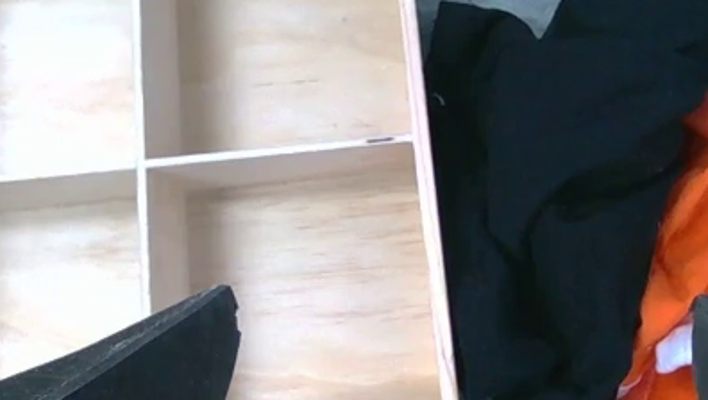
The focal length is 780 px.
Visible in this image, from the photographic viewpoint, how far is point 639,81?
0.877ft

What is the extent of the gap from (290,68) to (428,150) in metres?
0.104

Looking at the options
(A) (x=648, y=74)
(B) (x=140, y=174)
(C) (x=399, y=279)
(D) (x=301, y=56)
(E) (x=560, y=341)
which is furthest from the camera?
(D) (x=301, y=56)

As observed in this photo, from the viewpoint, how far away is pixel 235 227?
0.364m

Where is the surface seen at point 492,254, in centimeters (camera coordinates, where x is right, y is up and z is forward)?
(5.9, -2.3, 32.2)

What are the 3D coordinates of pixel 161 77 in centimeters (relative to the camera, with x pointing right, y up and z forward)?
(-8.1, 5.3, 35.8)

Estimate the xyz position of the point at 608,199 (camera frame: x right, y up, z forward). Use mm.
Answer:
(97, 0, 283)

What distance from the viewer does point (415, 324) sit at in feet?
1.128

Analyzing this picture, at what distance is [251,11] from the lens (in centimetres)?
38.6

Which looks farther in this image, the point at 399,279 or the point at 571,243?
the point at 399,279

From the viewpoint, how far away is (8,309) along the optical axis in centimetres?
36.8

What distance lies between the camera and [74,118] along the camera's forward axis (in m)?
0.385

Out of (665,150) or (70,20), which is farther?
(70,20)

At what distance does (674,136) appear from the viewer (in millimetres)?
275

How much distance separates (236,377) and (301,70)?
14.3cm

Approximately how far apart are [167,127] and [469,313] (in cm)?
15.5

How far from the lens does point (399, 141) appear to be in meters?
0.315

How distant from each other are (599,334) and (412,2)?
0.155m

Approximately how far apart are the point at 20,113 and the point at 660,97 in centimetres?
28.8

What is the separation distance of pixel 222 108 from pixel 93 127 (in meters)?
0.059

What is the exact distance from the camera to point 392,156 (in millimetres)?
331

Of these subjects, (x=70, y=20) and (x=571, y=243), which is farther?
(x=70, y=20)

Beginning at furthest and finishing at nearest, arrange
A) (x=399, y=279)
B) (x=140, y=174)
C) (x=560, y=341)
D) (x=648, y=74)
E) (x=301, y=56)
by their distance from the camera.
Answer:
(x=301, y=56) > (x=399, y=279) > (x=140, y=174) > (x=560, y=341) > (x=648, y=74)
